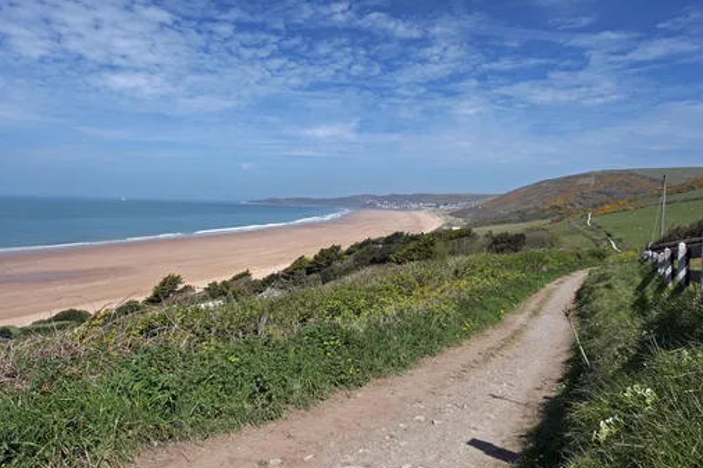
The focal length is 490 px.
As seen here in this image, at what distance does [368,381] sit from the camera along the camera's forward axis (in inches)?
264

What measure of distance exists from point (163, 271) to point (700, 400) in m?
33.9

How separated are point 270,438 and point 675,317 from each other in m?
4.14

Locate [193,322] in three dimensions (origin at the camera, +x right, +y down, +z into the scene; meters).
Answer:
(-2.25, 1.27, 7.07)

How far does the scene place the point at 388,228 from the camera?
76726 millimetres

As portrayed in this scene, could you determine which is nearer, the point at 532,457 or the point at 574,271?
the point at 532,457

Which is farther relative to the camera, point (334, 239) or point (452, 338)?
point (334, 239)

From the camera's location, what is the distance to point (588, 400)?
4.21 m

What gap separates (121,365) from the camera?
16.8 ft

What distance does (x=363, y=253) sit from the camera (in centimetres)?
3233

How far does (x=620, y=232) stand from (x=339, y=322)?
39.9 metres

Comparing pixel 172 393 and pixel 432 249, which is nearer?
pixel 172 393

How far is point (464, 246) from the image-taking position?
3347 cm

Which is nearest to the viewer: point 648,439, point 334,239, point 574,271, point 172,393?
point 648,439

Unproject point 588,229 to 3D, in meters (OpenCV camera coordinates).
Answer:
(21.57, -0.38, 44.60)

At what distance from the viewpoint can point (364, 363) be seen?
270 inches

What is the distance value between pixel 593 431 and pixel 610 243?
3744 cm

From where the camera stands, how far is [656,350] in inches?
158

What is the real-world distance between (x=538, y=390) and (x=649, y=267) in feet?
29.8

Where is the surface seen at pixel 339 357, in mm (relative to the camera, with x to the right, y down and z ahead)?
(-157, 1650, 6612)

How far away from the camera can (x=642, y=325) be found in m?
5.51

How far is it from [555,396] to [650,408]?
369 cm

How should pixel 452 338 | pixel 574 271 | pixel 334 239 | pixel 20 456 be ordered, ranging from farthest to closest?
pixel 334 239 > pixel 574 271 > pixel 452 338 > pixel 20 456
